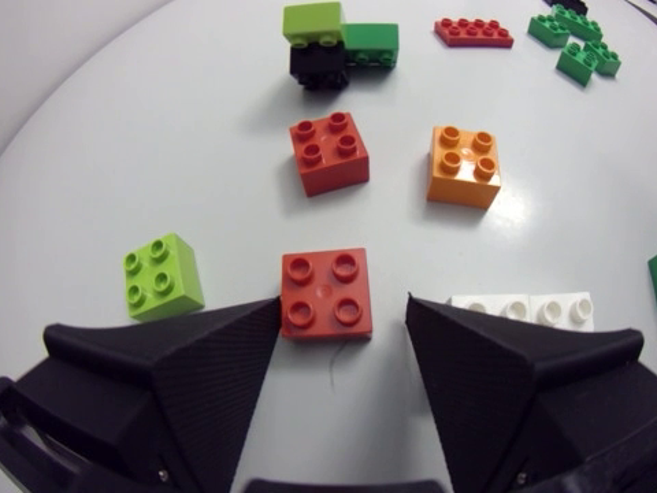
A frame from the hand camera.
Query: Distance of point (x=442, y=62) from the lens (centimeters)? Leave out the unit.
Result: 18.3
Query: Depth order question: does point (x=383, y=121) come after the red brick at (x=326, y=291) going away from the camera?
Result: Yes
Query: how far point (x=520, y=143) from the red brick at (x=326, y=291)
In centimeters, please. Leave out the unit.
Result: 13.9
Query: Straight-line distance, point (x=442, y=62) to point (x=383, y=121) (centimeters)? Leave out the unit.
Result: 8.1
Query: Depth check: which is nearer the camera, point (x=340, y=110) or point (x=539, y=255)?
Result: point (x=539, y=255)
Query: What's the as-the-crow-flies distance from point (x=340, y=110) to point (x=115, y=41) (centimeters)? Leave out the unit.
Result: 44.1
